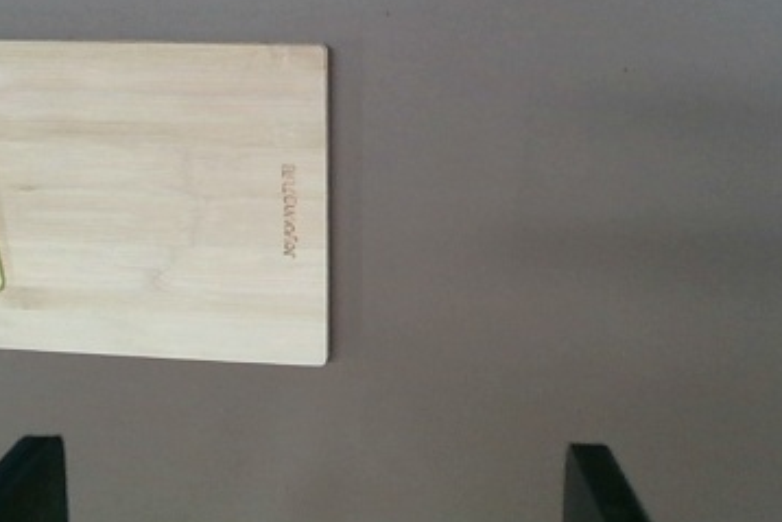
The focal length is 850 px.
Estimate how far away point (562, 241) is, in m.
0.612
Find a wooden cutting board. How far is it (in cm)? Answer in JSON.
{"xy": [151, 178], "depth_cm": 61.3}
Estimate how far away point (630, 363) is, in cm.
62.9
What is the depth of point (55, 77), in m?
0.602
